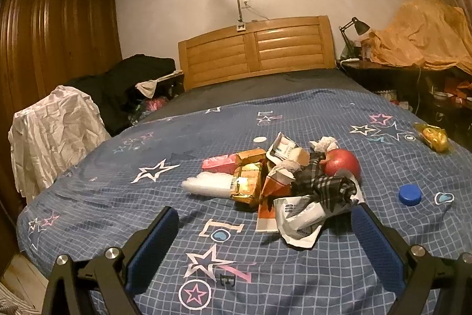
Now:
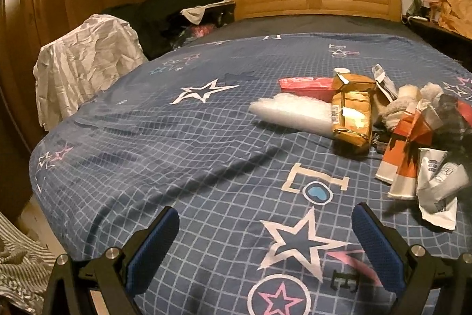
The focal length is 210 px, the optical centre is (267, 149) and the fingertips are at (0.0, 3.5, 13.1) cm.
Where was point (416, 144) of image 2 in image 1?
[274, 197]
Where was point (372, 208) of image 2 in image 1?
[254, 241]
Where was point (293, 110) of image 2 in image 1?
[209, 184]
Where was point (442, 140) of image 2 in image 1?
[300, 189]
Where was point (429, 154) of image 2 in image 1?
[286, 201]
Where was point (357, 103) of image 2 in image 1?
[250, 173]
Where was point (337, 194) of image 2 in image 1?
[233, 235]
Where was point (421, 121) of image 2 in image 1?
[273, 182]
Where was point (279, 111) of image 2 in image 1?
[199, 186]
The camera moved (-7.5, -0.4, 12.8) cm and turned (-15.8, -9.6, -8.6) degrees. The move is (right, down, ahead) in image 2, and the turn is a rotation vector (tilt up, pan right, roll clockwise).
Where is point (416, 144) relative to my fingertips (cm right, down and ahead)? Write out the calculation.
Same point in image 1: (274, 197)
Lens distortion: too large to triangulate
Depth by eye ≈ 14.2 cm
Right of the camera ≈ 12.4 cm
Down from the camera ≈ -0.4 cm
From the fingertips = (right, down, depth) − fingertips = (12.4, -0.4, 14.2) − (0.0, 3.5, 13.1) = (12.4, -3.9, 1.1) cm
Would the fingertips close on that exact spot? no
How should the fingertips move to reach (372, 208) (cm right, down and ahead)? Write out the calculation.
Same point in image 1: (254, 241)
Lens distortion: too large to triangulate
Depth by eye ≈ 16.2 cm
Right of the camera ≈ 9.2 cm
Down from the camera ≈ 5.2 cm
From the fingertips = (right, down, depth) − fingertips = (9.2, 5.2, 16.2) − (0.0, 3.5, 13.1) = (9.2, 1.7, 3.1) cm
Would the fingertips close on that exact spot? no
